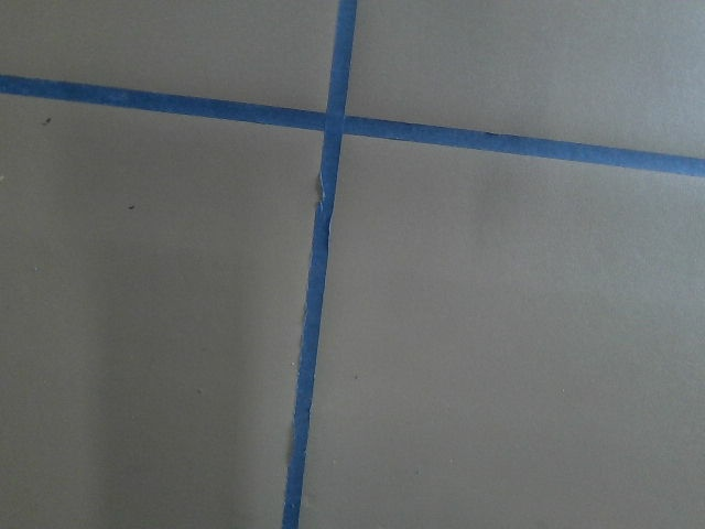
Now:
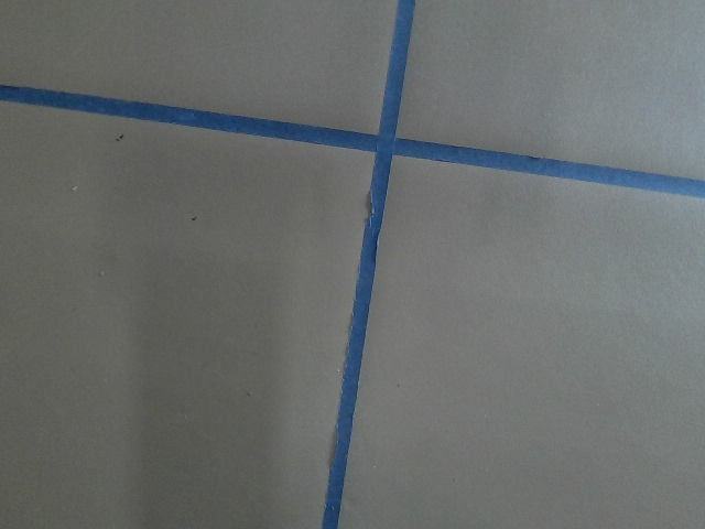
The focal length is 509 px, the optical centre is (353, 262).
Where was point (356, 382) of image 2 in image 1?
[312, 376]
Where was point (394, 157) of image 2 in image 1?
[344, 136]
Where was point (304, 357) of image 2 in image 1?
[256, 351]
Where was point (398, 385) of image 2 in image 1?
[356, 377]
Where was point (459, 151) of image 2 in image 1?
[413, 128]
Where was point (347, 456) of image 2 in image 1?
[305, 452]
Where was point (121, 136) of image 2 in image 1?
[48, 119]
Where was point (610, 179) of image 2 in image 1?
[573, 154]
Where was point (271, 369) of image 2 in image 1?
[222, 365]
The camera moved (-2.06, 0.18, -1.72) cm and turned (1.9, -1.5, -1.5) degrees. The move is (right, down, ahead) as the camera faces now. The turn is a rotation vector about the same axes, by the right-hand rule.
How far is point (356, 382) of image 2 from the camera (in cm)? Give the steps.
In image 1: (312, 376)
Lens distortion: small
Corrected for the turn = (312, 376) rotated by (-1.9, 1.5, 1.5) degrees = (322, 393)
Shift in x = 322 - 356 = -34 px
Pixels from centre = 322 - 353 = -31 px
Depth = (focal length * move right - pixels from centre * move ahead) / shift = (509 * (-2.06) - (-31) * (-1.72)) / (-34) = (-1048.54 - 53.32) / (-34) = -1101.86 / (-34) = 32.4 cm
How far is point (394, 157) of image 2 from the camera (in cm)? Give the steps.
In image 1: (344, 136)
Lens distortion: small
Corrected for the turn = (344, 136) rotated by (-1.9, 1.5, 1.5) degrees = (360, 154)
Shift in x = 360 - 394 = -34 px
Pixels from centre = 360 - 353 = 7 px
Depth = (focal length * move right - pixels from centre * move ahead) / shift = (509 * (-2.06) - 7 * (-1.72)) / (-34) = (-1048.54 - (-12.04)) / (-34) = -1036.5 / (-34) = 30.5 cm
